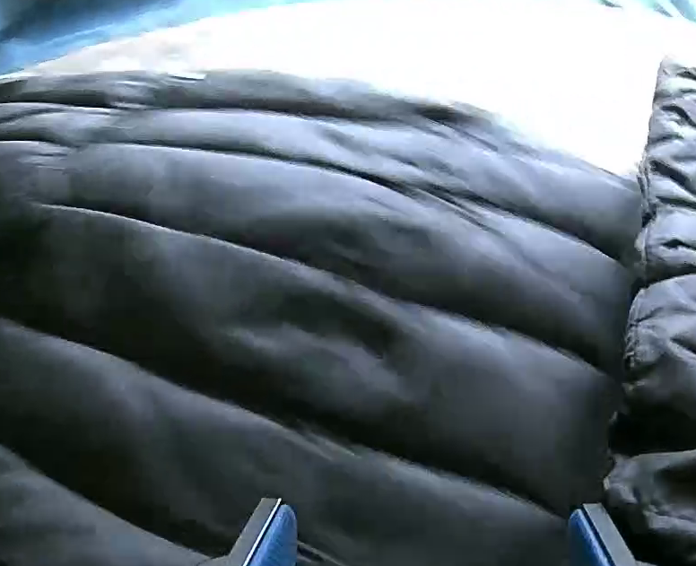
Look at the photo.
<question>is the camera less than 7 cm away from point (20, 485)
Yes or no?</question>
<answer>no</answer>
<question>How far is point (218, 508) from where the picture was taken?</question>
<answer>About 14.0 cm from the camera.</answer>
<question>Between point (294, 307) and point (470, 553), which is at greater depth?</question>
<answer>Looks like point (294, 307).</answer>
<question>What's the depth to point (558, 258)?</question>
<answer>17.5 cm or so.</answer>
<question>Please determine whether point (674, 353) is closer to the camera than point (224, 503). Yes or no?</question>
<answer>yes</answer>
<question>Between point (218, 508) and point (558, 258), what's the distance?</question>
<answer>Roughly 13.4 cm.</answer>
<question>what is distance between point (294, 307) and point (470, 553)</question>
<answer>Just about 9.0 cm.</answer>
